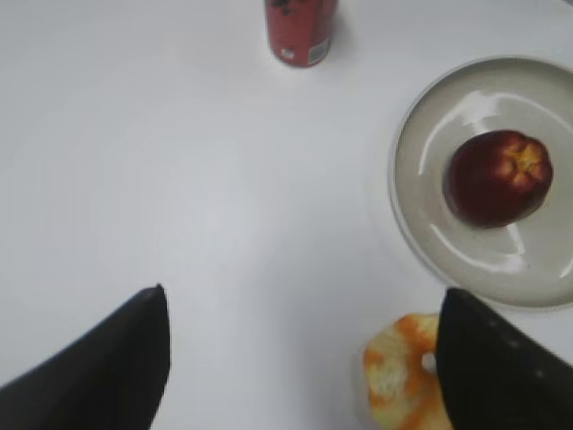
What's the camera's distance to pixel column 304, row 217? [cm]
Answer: around 42.0 cm
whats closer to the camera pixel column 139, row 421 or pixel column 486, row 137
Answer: pixel column 139, row 421
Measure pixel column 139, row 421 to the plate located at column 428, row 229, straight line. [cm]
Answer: around 33.8 cm
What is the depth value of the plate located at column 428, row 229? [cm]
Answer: around 40.6 cm
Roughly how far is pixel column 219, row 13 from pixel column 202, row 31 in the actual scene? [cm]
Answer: around 2.3 cm
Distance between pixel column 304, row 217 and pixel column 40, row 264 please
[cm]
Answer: around 21.8 cm
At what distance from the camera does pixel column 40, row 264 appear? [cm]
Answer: around 41.0 cm
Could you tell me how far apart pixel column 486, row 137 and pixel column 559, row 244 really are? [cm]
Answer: around 11.9 cm
